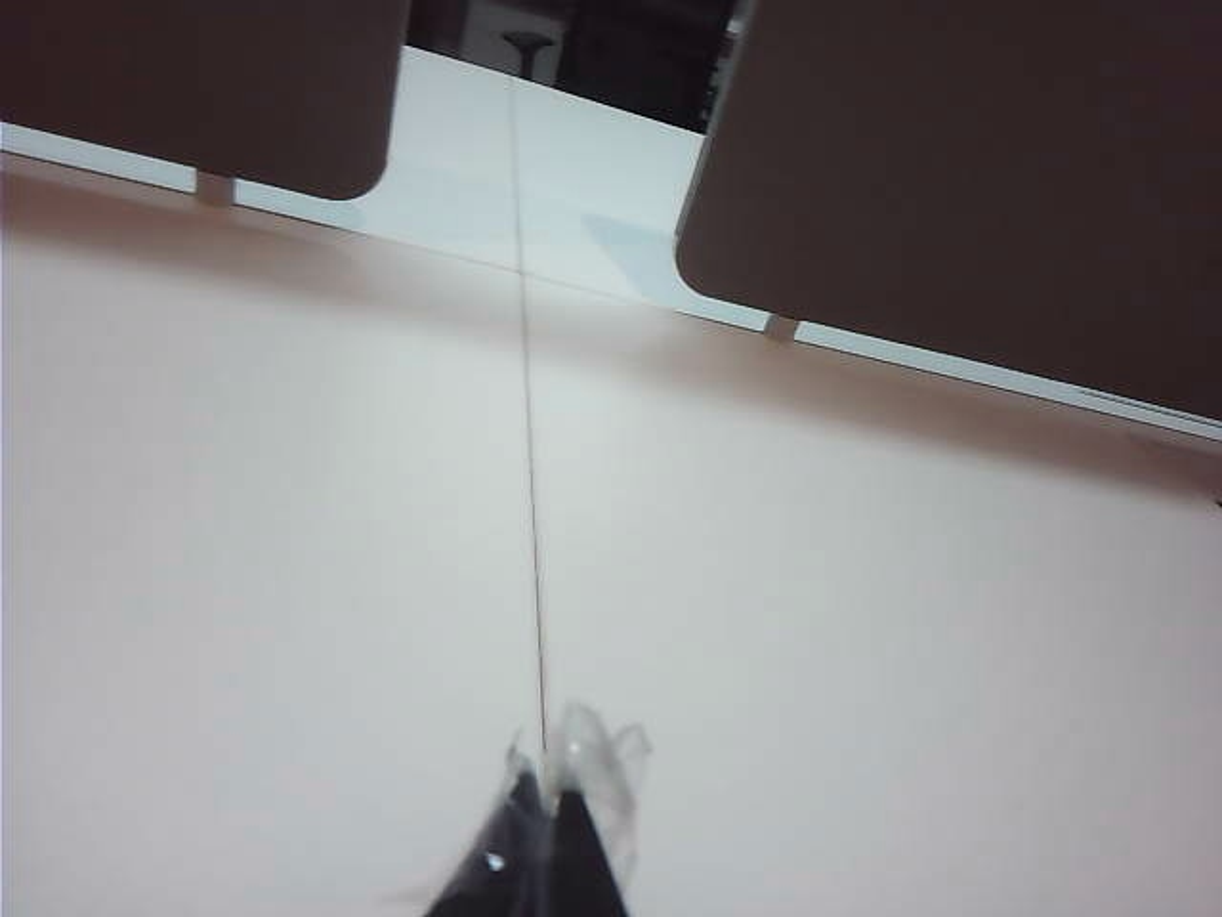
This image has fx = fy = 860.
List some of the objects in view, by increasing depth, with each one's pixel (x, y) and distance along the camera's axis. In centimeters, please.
1. dark desk divider panel: [298, 94], 52.0 cm
2. dark desk divider panel: [1030, 188], 60.8 cm

